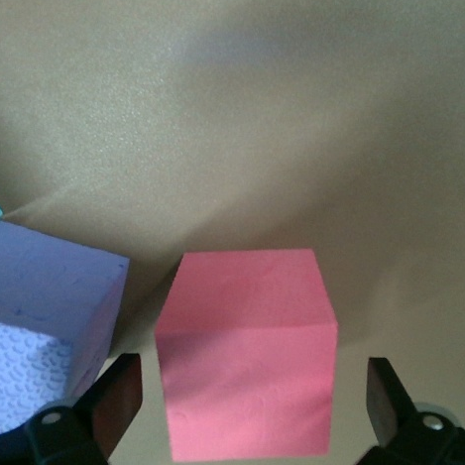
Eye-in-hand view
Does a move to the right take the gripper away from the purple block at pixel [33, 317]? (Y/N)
Y
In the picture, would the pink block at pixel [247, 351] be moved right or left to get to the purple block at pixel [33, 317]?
Left
